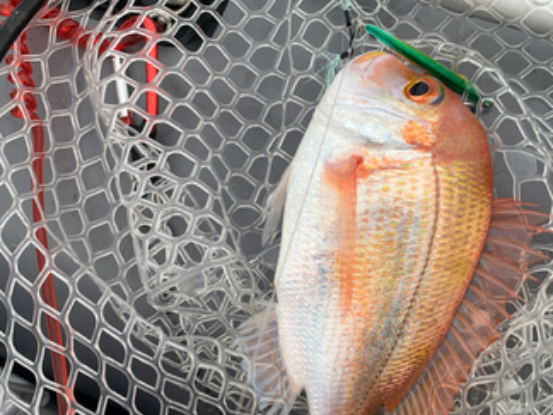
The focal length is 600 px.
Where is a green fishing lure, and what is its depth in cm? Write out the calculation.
Position in the image: (425, 64)
Edges: (367, 26), (483, 103)
Size in the image = √((483 - 367)² + (103 - 26)²) = 139 px
Real size ≈ 9.5 cm
Distance = focal length × real size / size in the image = 600 × 9.5 / 139 = 41.0 cm
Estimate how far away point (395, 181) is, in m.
0.391
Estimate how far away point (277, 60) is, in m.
0.496
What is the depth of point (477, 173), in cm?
40.0
